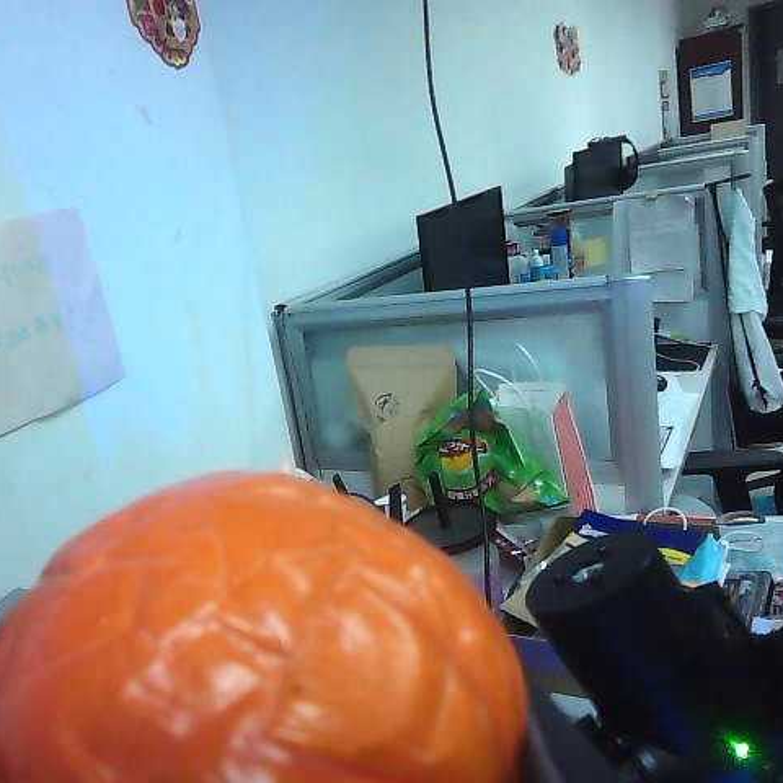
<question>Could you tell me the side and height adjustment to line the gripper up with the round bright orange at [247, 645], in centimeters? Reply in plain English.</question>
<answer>The gripper is lined up with the round bright orange at [247, 645] once it moves 0.2 centimeters to the right and 2.0 centimeters up.</answer>
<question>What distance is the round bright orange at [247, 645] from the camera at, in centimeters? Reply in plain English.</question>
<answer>The depth at the round bright orange at [247, 645] is 7.6 centimeters.</answer>
